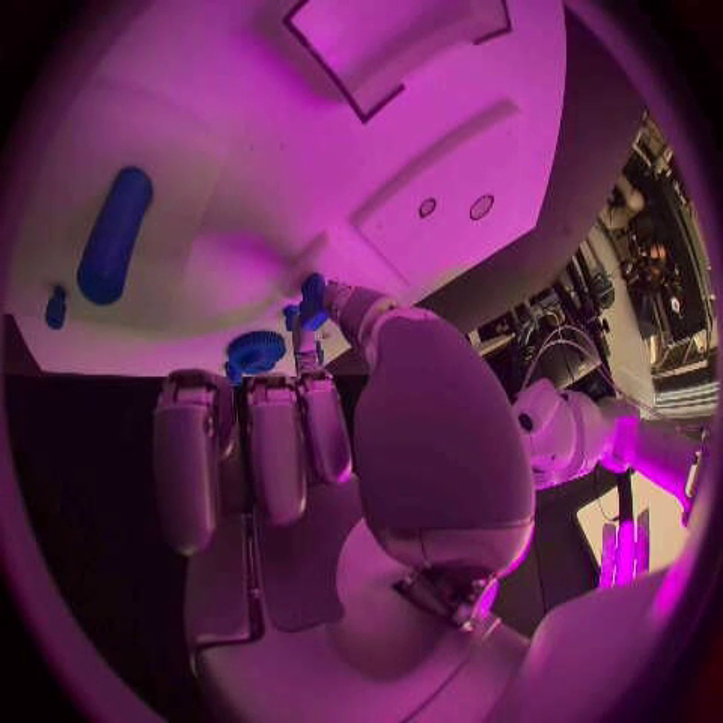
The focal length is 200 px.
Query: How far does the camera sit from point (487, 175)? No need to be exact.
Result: 0.10 m.
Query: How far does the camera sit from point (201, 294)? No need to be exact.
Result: 0.11 m.
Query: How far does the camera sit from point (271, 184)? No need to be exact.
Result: 0.08 m.
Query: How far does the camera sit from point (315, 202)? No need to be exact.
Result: 0.10 m.
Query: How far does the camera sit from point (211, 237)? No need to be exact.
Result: 0.08 m.
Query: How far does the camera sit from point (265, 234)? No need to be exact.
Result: 0.10 m.
